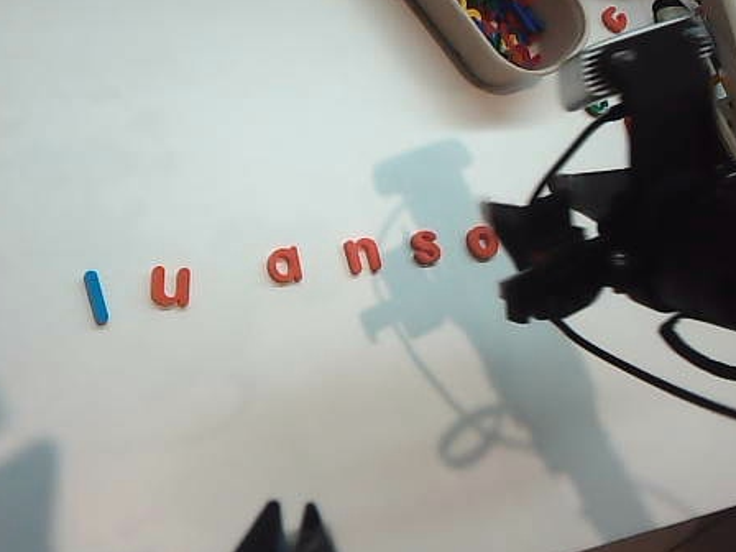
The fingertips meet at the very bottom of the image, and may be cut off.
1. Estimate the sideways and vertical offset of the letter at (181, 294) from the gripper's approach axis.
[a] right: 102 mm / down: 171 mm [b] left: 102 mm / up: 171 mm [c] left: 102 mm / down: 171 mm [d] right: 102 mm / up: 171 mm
[c]
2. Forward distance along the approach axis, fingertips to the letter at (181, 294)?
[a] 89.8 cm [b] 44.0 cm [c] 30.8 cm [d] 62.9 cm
[c]
